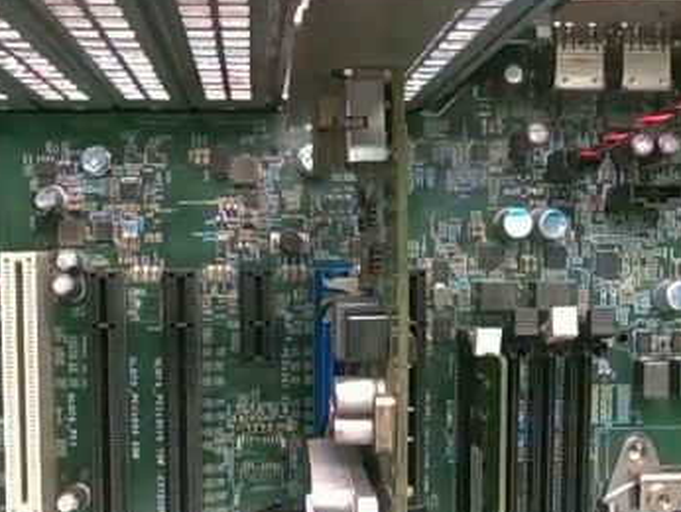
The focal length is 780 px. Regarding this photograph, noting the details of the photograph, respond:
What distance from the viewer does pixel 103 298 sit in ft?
0.658

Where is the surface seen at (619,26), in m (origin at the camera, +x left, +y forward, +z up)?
(-0.071, 0.206, 0.059)

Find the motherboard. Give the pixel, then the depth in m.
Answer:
(180, 211), 0.210 m

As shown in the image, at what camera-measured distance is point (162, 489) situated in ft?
0.681

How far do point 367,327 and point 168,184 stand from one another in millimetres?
97

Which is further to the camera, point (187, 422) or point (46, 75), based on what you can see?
point (187, 422)

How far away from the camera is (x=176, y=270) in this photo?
0.673ft

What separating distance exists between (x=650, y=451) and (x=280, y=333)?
11.1cm

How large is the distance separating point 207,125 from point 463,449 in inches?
4.49

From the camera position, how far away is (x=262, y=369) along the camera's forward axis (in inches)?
8.33

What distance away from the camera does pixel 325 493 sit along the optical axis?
0.132 meters

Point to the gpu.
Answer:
(400,406)

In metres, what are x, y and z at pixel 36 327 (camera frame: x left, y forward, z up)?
(0.077, 0.192, -0.018)

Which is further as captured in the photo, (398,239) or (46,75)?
(46,75)

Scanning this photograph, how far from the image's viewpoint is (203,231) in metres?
0.211

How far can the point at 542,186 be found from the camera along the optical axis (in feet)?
0.723

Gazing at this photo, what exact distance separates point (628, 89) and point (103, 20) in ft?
0.452

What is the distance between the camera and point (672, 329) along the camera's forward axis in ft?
0.735

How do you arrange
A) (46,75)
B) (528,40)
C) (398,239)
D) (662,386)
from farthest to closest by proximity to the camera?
1. (662,386)
2. (528,40)
3. (46,75)
4. (398,239)
